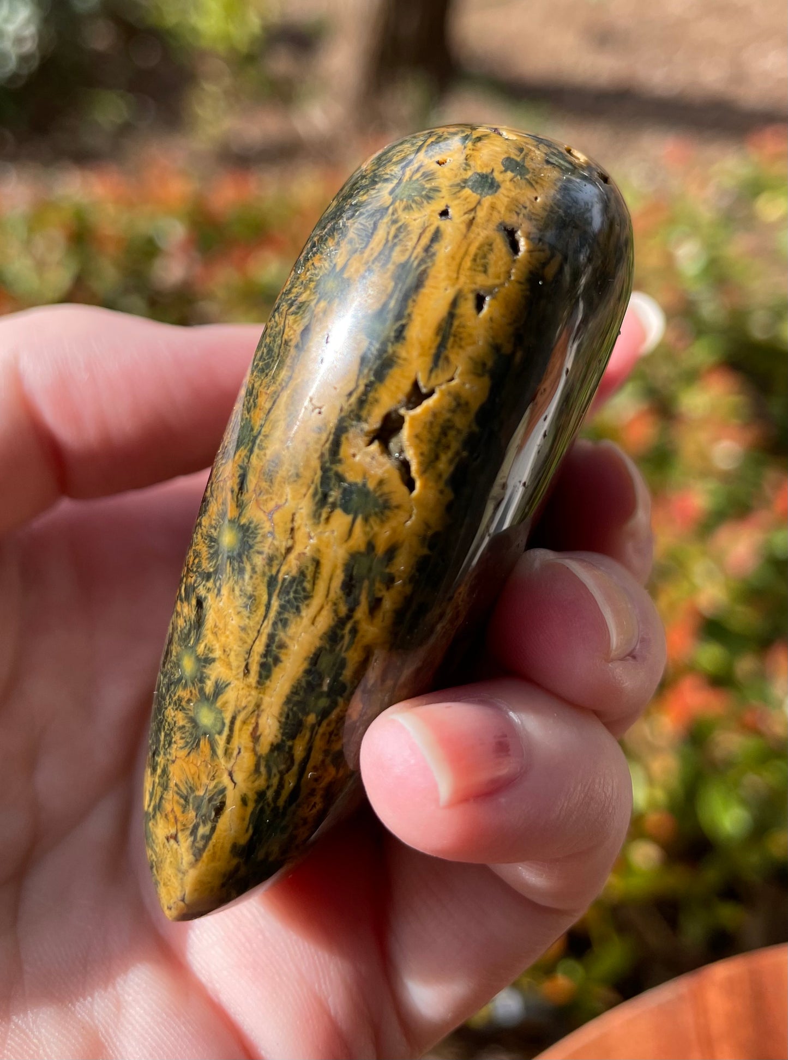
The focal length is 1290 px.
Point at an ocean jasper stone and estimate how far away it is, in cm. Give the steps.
Position in the image: (372, 485)
Edges: (171, 915), (537, 141)
Apparent size = √((537 − 171)² + (915 − 141)²) = 856 px
Actual size ≈ 7.8 cm
Distance from the camera = focal length × actual size ÷ apparent size = 1290 × 7.8 ÷ 856 = 11.8 cm
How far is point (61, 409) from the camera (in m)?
0.155
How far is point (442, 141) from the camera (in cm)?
11.8
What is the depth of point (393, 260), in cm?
11.3
